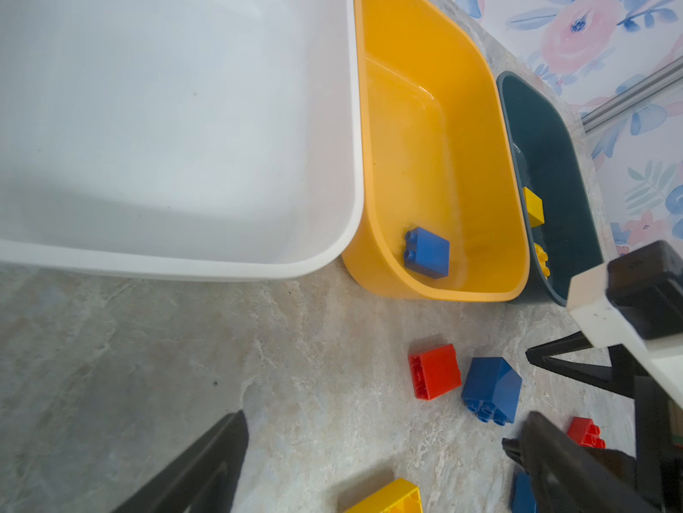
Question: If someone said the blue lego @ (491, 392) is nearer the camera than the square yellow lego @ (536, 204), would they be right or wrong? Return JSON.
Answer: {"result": "right"}

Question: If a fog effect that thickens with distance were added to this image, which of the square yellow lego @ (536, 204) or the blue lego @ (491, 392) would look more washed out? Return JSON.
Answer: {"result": "the square yellow lego"}

